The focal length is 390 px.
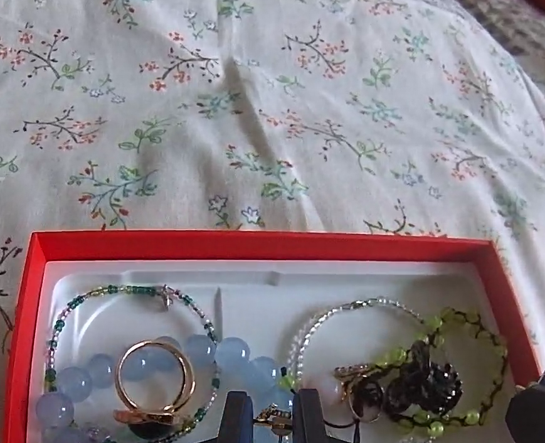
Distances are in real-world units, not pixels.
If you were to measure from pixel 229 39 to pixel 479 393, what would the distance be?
30.9 centimetres

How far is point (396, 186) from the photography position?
273 mm

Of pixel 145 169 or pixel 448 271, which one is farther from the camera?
pixel 145 169

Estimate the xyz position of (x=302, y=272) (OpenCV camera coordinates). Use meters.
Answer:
(0.011, 0.019, 0.169)

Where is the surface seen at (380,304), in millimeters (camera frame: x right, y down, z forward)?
(41, 31, 172)

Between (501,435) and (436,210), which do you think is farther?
(436,210)

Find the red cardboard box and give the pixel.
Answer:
(176, 246)

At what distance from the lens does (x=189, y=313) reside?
6.30 inches

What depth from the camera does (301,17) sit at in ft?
1.204

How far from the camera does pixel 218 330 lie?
15.9 centimetres

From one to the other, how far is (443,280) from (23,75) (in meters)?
0.306

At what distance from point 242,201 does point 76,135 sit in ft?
0.370

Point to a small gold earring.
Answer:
(275, 416)

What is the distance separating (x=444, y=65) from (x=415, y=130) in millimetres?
113

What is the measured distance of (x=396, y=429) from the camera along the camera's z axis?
143 millimetres

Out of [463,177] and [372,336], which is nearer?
[372,336]

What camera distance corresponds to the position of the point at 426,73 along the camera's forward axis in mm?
393

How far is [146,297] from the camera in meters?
0.159

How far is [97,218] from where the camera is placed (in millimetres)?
213
